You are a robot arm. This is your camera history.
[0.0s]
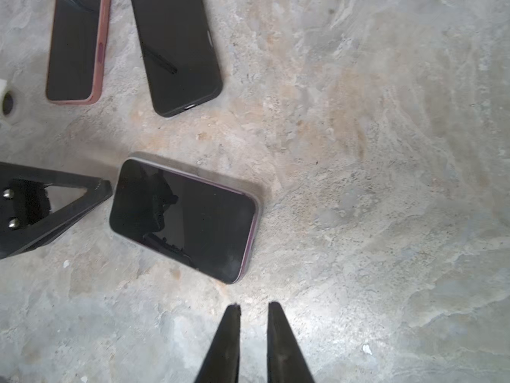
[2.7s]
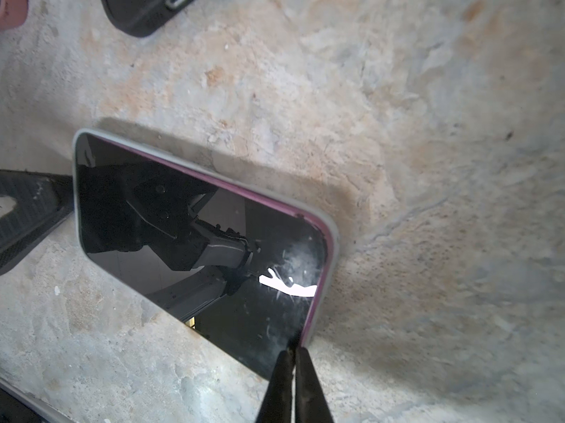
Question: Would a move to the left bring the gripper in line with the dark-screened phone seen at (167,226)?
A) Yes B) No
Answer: A)

